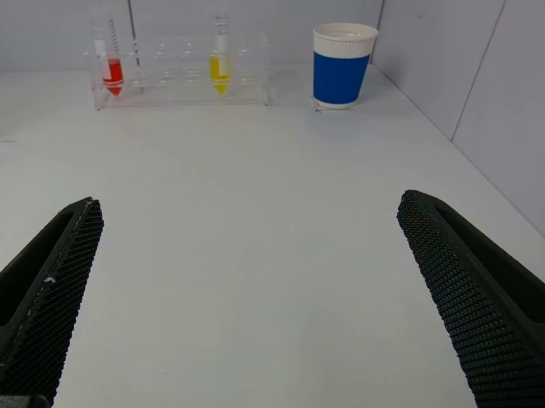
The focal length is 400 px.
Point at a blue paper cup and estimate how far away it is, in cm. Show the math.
Location: (345, 40)
Opposite edges: (314, 66), (366, 66)
Span in the image = 366 − 314 = 52 px
Physical span ≈ 6.3 cm
Depth = focal length × physical span ÷ span in the image = 400 × 6.3 ÷ 52 = 48.5 cm
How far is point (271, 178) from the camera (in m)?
0.390
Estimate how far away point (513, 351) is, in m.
0.074
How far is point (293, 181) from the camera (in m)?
0.385
